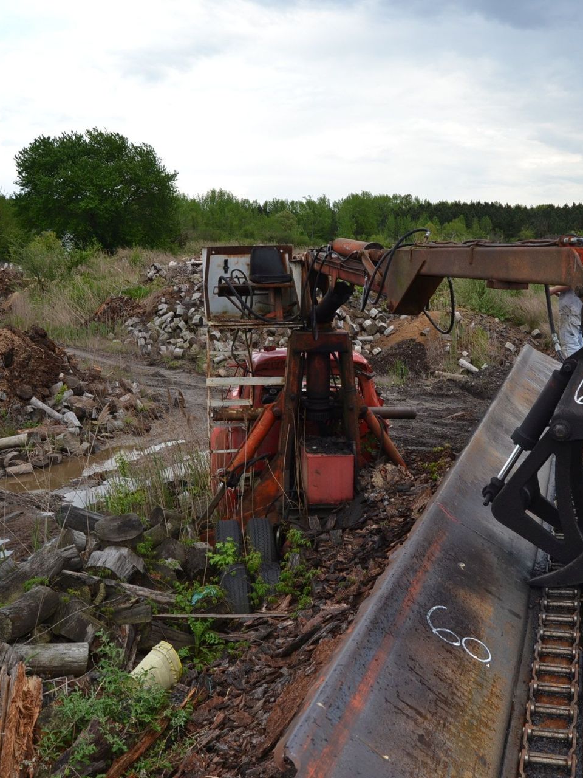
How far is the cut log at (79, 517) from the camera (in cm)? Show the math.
Edges: (55, 512), (94, 525)
Real span ~ 32.7 cm
Span in pixels = sqrt((94 - 55)**2 + (525 - 512)**2) = 41 px
Focal length ~ 790 px
Depth = focal length * real span / span in pixels = 790 * 32.7 / 41 = 630.1 cm
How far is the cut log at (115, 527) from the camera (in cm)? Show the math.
Edges: (93, 530), (143, 529)
Real span ~ 37.2 cm
Span in pixels = sqrt((143 - 93)**2 + (530 - 529)**2) = 50 px
Depth = focal length * real span / span in pixels = 790 * 37.2 / 50 = 587.8 cm
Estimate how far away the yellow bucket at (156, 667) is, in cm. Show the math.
Edges: (176, 651), (144, 686)
Real span ~ 26.0 cm
Span in pixels = sqrt((176 - 144)**2 + (686 - 651)**2) = 47 px
Depth = focal length * real span / span in pixels = 790 * 26.0 / 47 = 437.0 cm
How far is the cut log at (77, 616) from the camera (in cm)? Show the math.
Edges: (57, 608), (101, 626)
Real span ~ 28.2 cm
Span in pixels = sqrt((101 - 57)**2 + (626 - 608)**2) = 48 px
Depth = focal length * real span / span in pixels = 790 * 28.2 / 48 = 464.1 cm
